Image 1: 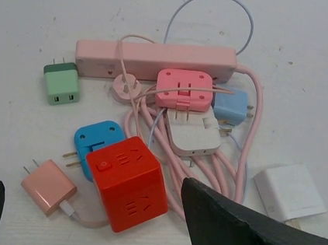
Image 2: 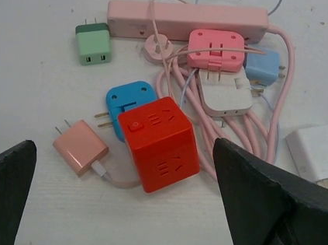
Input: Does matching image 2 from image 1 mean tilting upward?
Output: no
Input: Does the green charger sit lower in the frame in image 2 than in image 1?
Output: no
